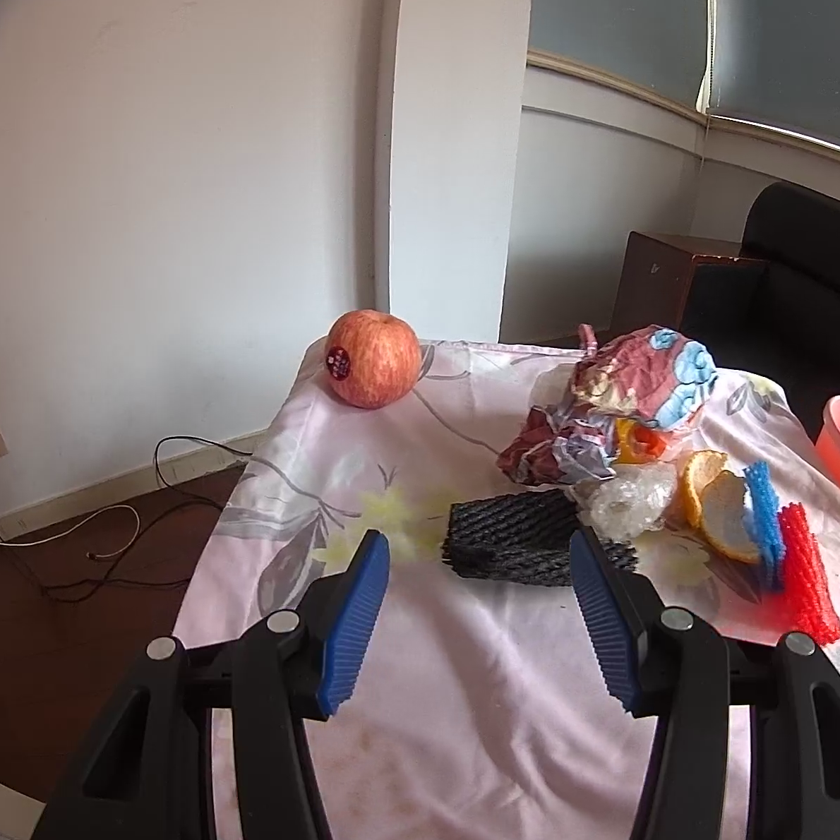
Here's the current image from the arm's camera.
(1) For my lab report, what is the width of the red apple located at (373, 359)?
Solution: 3 inches.
(2) At what distance from the camera does the cloth located at (483, 741) appear?
Solution: 6 inches.
(3) Report the point-to-point distance between the cloth located at (483, 741) and the red apple located at (373, 359).
Solution: 10 inches.
(4) From where this photo was taken, how far away is the red apple located at (373, 359)?
Solution: 13 inches.
